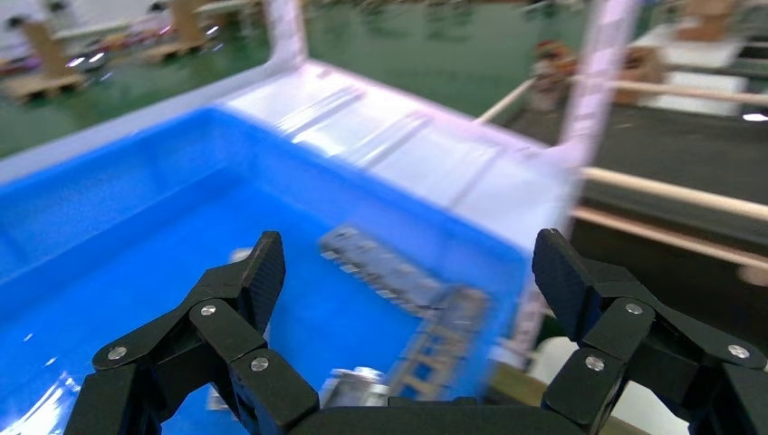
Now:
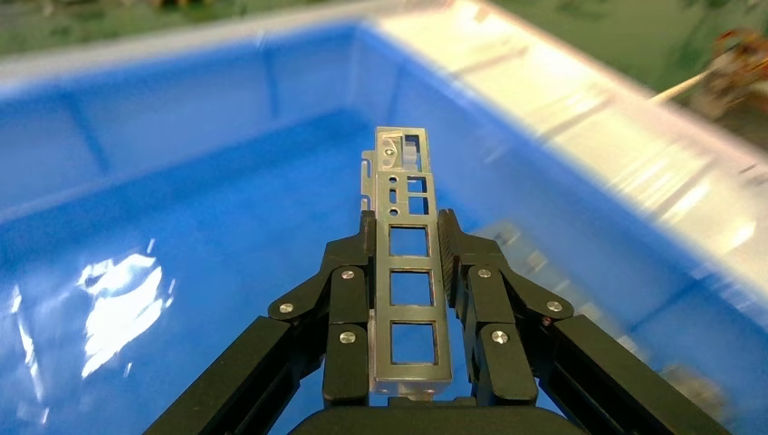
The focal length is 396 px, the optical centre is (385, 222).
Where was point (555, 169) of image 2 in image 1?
[360, 182]
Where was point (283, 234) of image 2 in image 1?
[183, 273]
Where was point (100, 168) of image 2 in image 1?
[15, 259]
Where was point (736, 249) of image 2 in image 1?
[516, 207]
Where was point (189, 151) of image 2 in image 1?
[92, 231]
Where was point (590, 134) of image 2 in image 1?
[415, 149]
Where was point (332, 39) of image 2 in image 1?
[193, 123]
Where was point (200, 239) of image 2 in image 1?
[116, 293]
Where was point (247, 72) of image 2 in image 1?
[129, 161]
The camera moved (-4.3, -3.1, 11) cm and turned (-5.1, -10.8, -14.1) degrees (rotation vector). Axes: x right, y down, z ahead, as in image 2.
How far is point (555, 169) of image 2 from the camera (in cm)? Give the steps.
In image 1: (360, 182)
Lens distortion: small
With the camera's turn undone = (360, 182) rotated by (5.1, 10.8, 14.1) degrees = (450, 150)
Disparity in x = 450 - 555 = -105 px
Pixels from centre = 450 - 385 = 65 px
Depth = (focal length * move right - pixels from centre * move ahead) / disparity = (396 * (-4.3) - 65 * 11) / (-105) = (-1702.8 - 715) / (-105) = -2417.8 / (-105) = 23.0 cm
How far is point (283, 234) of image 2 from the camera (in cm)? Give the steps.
In image 1: (183, 273)
Lens distortion: small
With the camera's turn undone = (183, 273) rotated by (5.1, 10.8, 14.1) degrees = (268, 197)
Disparity in y = 197 - 234 = -37 px
Pixels from centre = 197 - 222 = -25 px
Depth = (focal length * move down - pixels from centre * move ahead) / disparity = (396 * (-3.1) - (-25) * 11) / (-37) = (-1227.6 - (-275)) / (-37) = -952.6 / (-37) = 25.7 cm
